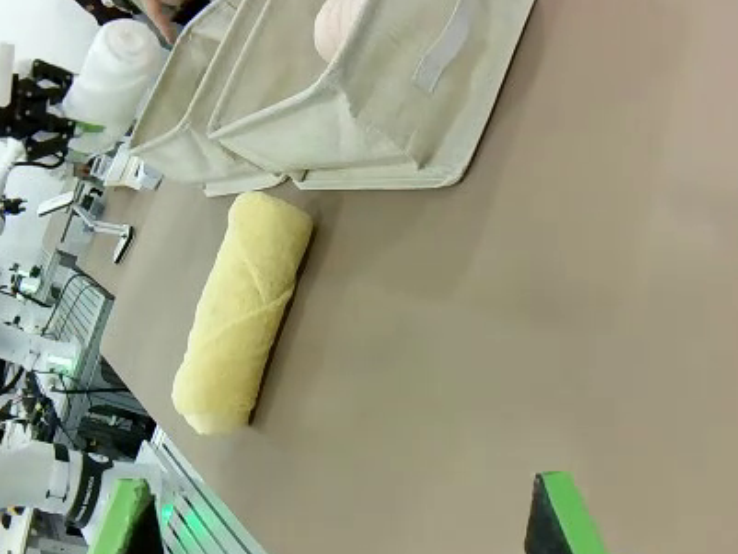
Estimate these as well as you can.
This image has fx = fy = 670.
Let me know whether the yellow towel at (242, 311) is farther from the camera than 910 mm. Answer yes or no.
No

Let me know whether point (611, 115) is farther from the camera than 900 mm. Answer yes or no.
No

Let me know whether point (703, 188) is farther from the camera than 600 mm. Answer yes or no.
No

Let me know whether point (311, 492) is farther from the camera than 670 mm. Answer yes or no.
No

